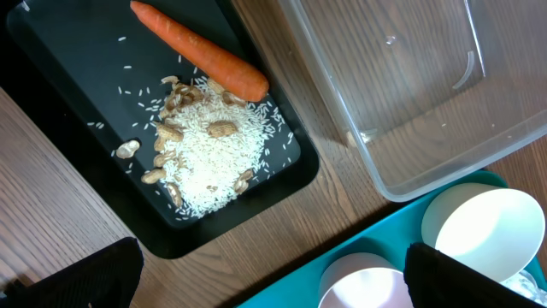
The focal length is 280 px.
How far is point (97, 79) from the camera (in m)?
0.25
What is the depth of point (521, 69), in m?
0.29
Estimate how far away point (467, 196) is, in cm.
29.0
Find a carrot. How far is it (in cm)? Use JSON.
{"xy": [226, 68], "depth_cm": 23.6}
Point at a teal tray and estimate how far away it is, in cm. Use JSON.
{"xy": [386, 239], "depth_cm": 33.4}
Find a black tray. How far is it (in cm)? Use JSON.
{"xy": [49, 81], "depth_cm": 25.0}
